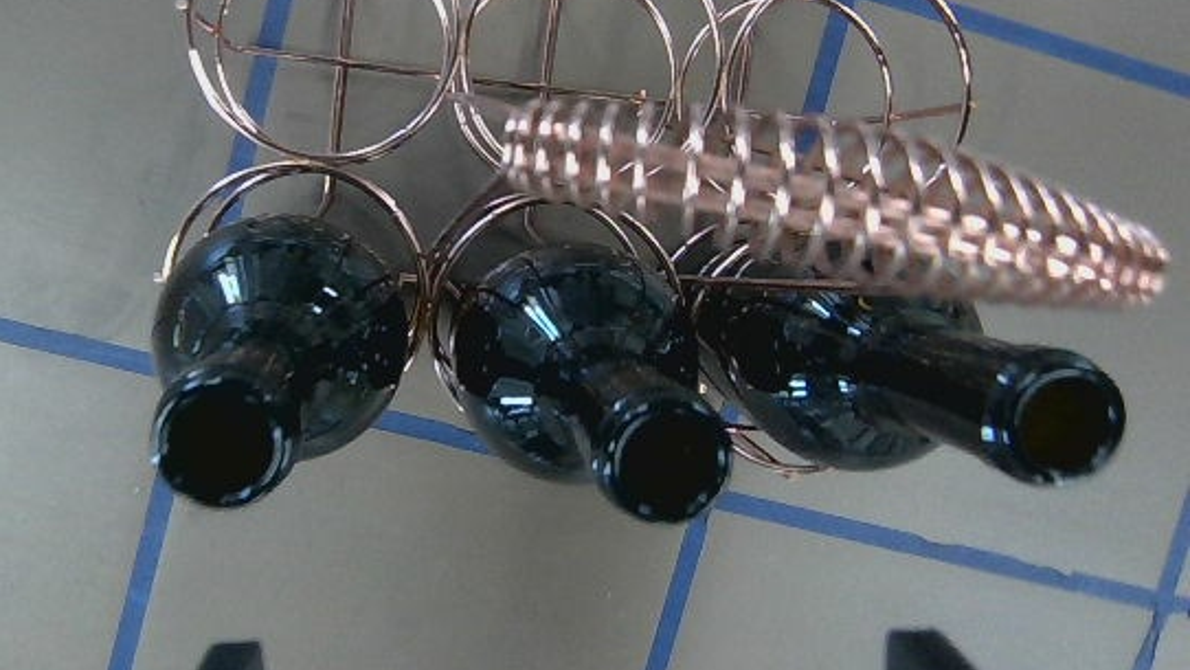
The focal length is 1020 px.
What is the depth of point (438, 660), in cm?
47.1
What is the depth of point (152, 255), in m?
0.441
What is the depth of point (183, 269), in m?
0.282
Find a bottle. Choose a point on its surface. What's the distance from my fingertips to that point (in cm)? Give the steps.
Where the fingertips would meet: pixel (567, 651), depth ~ 16.0 cm
Bottle: pixel (275, 394), depth ~ 19.8 cm
Ahead = object depth - fingertip depth = 19.8 - 16.0 = 3.8 cm
Right of the fingertips ~ -5.4 cm
Down from the fingertips ~ -3.6 cm
Straight-line distance = sqrt(ahead**2 + right**2 + down**2) = sqrt(3.8**2 + (-5.4)**2 + (-3.6)**2) = 7.5 cm
